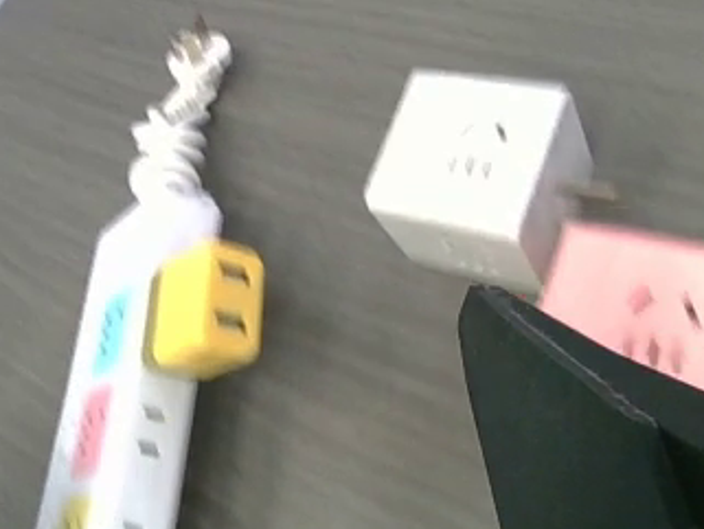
> Turning the camera which way, right or left, would succeed in moving the pink adapter toward the centre of the frame?
(A) left (B) right
(B)
> If the camera were centred on the yellow plug and should pan to centre the pink adapter, which pan direction would be an error, left or right?
(A) right (B) left
(B)
